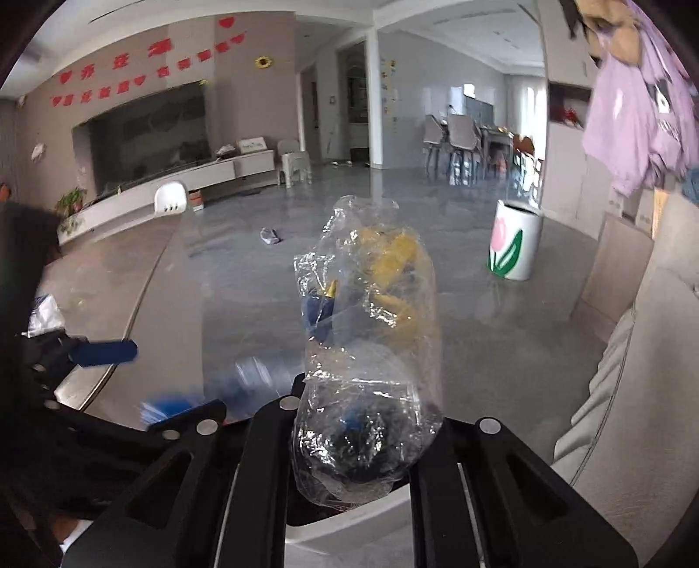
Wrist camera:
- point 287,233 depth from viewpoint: 153.6 centimeters
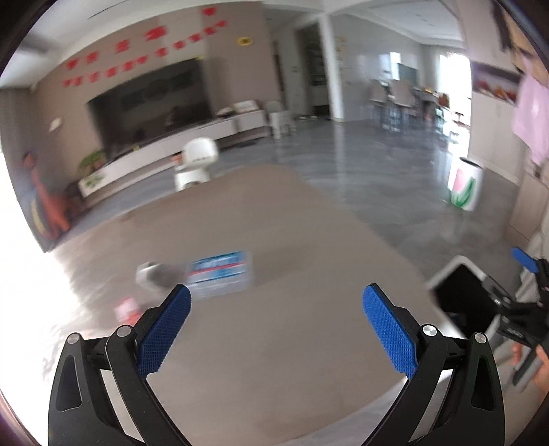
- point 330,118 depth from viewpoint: 368.6 centimeters
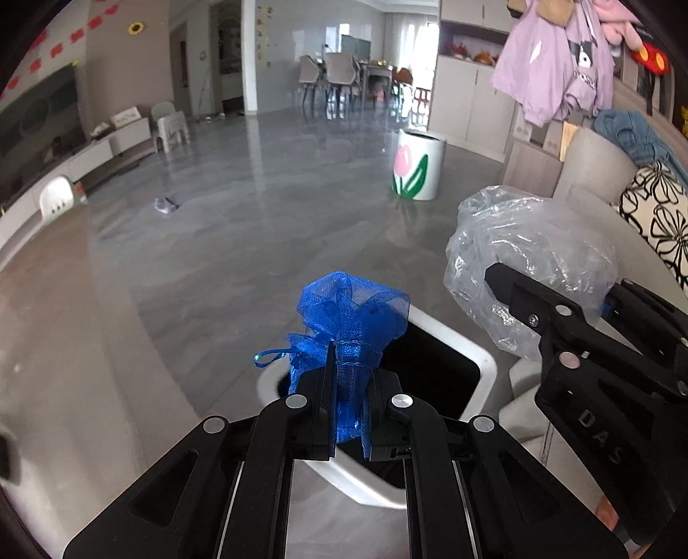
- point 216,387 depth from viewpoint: 53.5 centimeters
